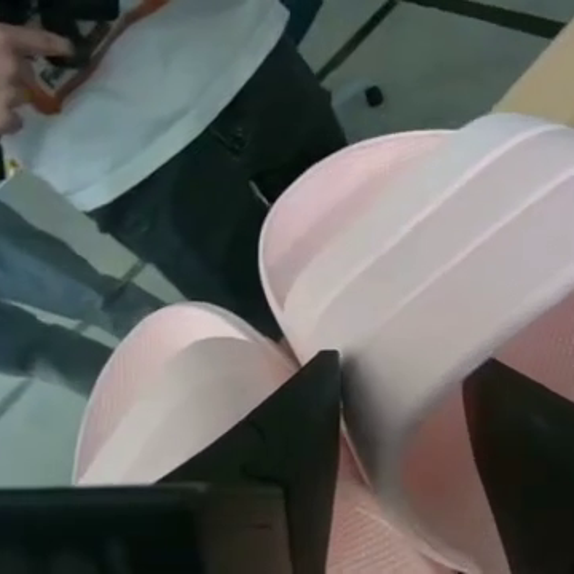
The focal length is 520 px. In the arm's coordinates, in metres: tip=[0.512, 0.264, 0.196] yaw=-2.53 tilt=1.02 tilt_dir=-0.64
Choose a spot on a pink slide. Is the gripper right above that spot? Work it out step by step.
Pink slide: at (536, 246)
Where the gripper would land: (415, 371)
Gap right in the picture ≈ 0.030 m
Gap up in the picture ≈ 0.013 m
Picture right, in the arm's axes = (cos(yaw), sin(yaw)) = (cos(-2.53), sin(-2.53)) = (-0.819, -0.574)
Picture up, in the arm's axes = (-sin(yaw), cos(yaw)) = (0.574, -0.819)
Move = gap right × picture right + gap up × picture up = 0.030 × (-0.819, -0.574) + 0.013 × (0.574, -0.819) = (-0.017, -0.028) m
New position = tip + move = (0.512, 0.264) + (-0.017, -0.028) = (0.495, 0.236) m
Length of the move = √((-0.017)² + (-0.028)²) = 0.033 m
Lined up (within 0.02 m)? 0.033 ≥ 0.02, so no
